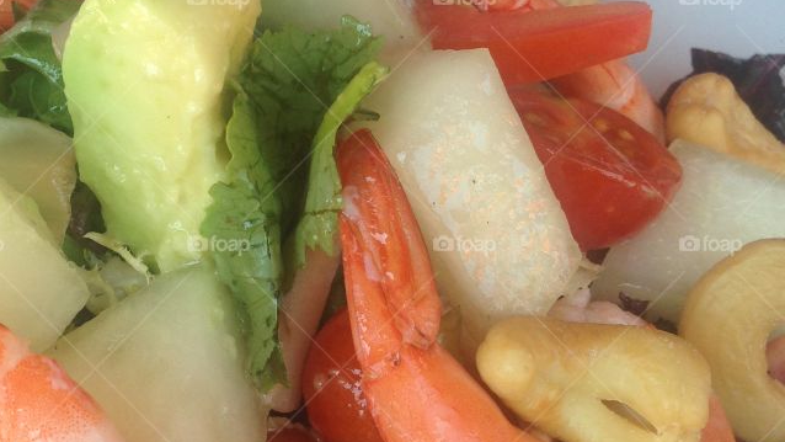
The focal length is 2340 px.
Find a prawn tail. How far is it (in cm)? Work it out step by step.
Location: (382, 256)
Edges: (361, 131), (398, 353)
Size in the image = √((398 - 361)² + (353 - 131)²) = 225 px
True size ≈ 2.5 cm
Distance from the camera = focal length · true size / size in the image = 2340 · 2.5 / 225 = 26.0 cm
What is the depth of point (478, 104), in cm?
27.4
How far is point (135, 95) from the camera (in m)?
0.267
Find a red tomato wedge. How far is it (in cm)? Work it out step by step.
Location: (539, 36)
Edges: (420, 24), (647, 38)
Size in the image = √((647 - 420)² + (38 - 24)²) = 227 px
True size ≈ 2.9 cm
Distance from the camera = focal length · true size / size in the image = 2340 · 2.9 / 227 = 29.9 cm
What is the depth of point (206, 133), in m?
0.266
